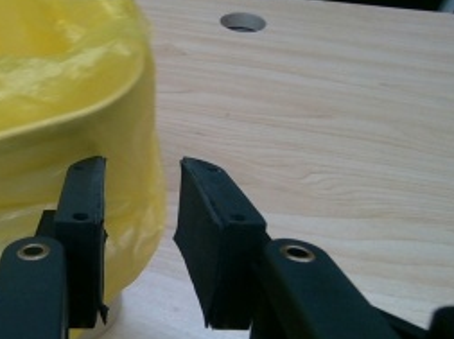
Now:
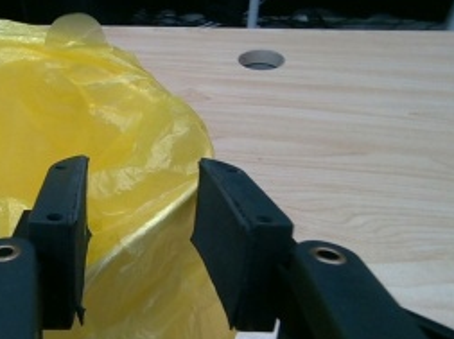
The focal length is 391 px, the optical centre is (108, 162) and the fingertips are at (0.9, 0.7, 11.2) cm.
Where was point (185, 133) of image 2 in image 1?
[126, 55]
